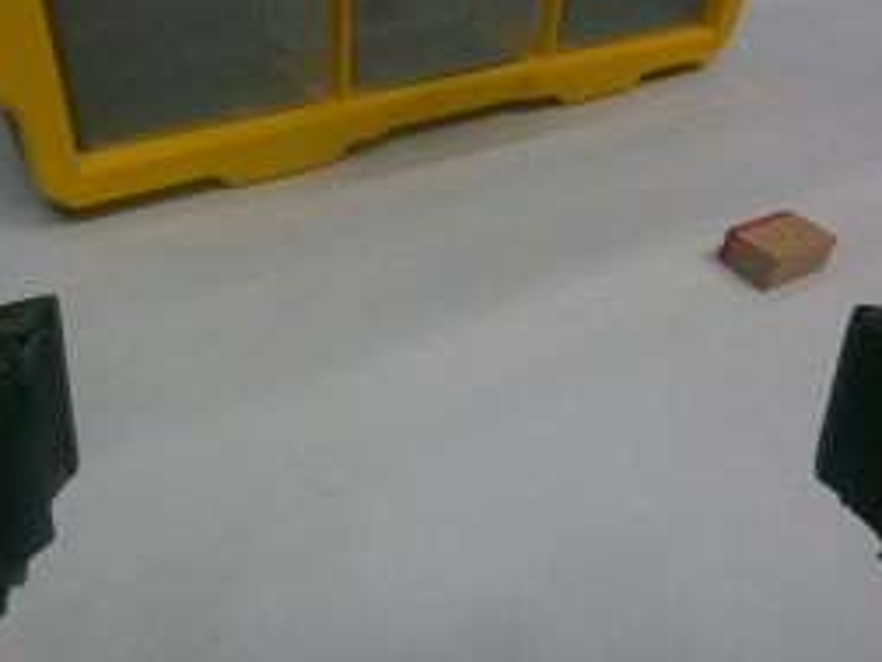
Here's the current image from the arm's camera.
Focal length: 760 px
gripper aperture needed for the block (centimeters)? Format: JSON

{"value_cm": 3.7}

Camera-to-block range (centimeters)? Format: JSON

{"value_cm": 28.5}

